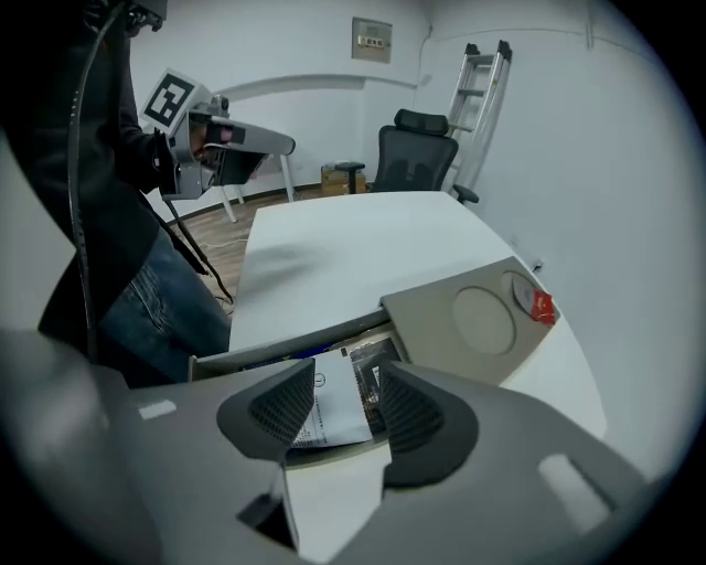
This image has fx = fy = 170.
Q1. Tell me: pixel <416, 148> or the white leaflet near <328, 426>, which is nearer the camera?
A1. the white leaflet near <328, 426>

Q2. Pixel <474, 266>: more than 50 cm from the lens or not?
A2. nope

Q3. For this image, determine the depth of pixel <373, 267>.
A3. roughly 27.0 cm

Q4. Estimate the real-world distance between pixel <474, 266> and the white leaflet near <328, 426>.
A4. roughly 34.3 cm

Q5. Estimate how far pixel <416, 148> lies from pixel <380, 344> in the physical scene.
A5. roughly 123.5 cm

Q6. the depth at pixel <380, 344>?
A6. roughly 16.6 cm

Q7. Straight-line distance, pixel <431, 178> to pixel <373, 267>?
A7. roughly 104.2 cm

